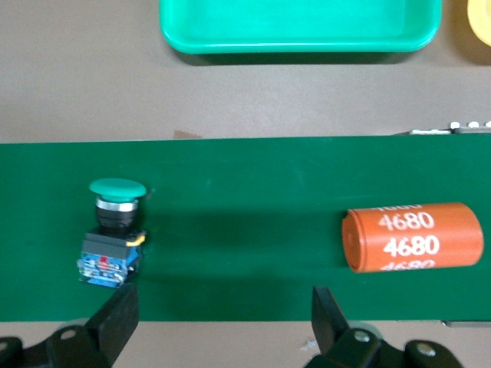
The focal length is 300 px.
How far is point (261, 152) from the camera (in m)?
0.232
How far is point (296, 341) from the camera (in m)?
0.318
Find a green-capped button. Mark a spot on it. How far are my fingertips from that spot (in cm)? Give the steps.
Where the fingertips would meet: pixel (227, 293), depth ≈ 16.4 cm
Green-capped button: pixel (113, 189), depth ≈ 22.1 cm
Forward = object depth - fingertip depth = 22.1 - 16.4 = 5.7 cm
Right of the fingertips ≈ -8.9 cm
Down from the fingertips ≈ -5.6 cm
Total distance = √(forward² + right² + down²) = √(5.7² + (-8.9)² + (-5.6)²) = 12.0 cm
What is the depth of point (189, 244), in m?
0.238
